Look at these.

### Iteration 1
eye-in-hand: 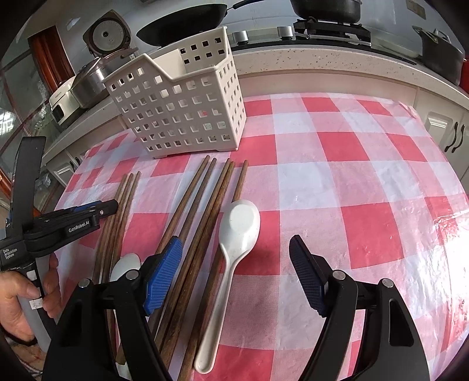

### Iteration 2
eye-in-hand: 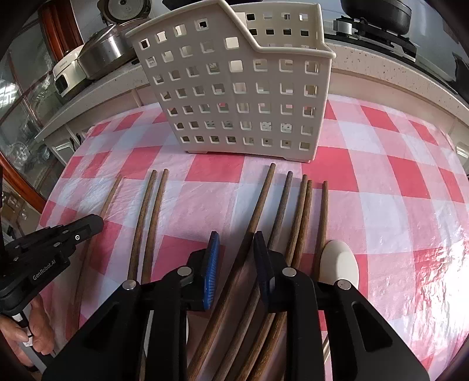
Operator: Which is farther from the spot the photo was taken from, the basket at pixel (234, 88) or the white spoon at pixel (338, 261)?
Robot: basket
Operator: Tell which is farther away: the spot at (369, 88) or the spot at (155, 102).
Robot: spot at (155, 102)
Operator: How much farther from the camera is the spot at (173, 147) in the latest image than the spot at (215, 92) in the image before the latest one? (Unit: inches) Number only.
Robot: 2.2
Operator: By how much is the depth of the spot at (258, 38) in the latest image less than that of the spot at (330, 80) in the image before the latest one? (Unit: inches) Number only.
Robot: 4.9
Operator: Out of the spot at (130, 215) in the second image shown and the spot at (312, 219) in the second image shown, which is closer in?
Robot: spot at (312, 219) in the second image shown
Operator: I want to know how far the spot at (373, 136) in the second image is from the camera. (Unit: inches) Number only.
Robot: 6.9
